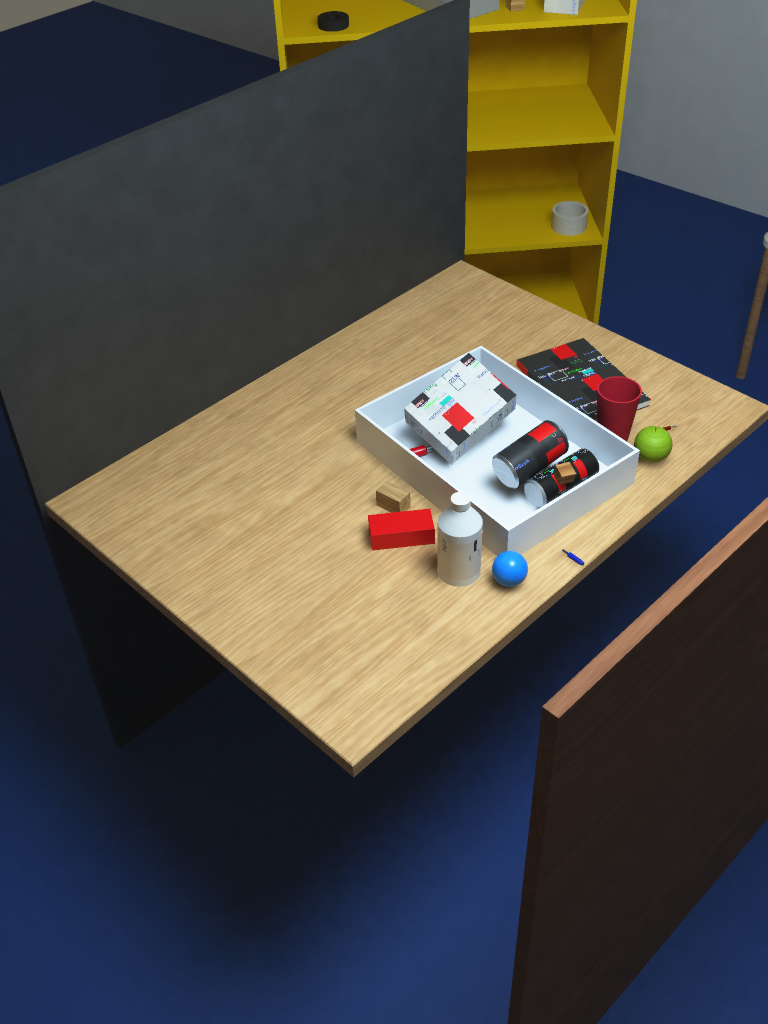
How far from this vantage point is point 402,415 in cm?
207.5

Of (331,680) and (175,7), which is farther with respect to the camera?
(175,7)

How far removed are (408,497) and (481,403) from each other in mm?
221

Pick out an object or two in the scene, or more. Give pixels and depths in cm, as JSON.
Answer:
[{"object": "box", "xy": [460, 408], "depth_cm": 196.0}, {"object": "block", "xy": [564, 473], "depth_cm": 185.4}]

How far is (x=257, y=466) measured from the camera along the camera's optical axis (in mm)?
2002

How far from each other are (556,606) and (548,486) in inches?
35.05

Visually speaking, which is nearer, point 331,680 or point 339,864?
point 331,680

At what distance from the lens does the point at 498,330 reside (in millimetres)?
2284

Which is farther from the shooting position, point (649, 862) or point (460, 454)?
point (460, 454)

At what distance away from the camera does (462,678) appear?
1664 mm

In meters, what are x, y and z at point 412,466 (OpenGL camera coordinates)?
(0.049, 0.078, -1.914)

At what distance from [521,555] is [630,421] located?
37.4 centimetres

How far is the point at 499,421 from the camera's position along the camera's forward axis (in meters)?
1.998

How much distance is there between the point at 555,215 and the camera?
2846 mm

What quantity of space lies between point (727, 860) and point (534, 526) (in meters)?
0.852

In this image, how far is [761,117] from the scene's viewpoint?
381.4cm

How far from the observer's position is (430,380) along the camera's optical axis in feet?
6.795

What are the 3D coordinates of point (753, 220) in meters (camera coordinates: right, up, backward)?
(1.317, 1.039, -3.991)
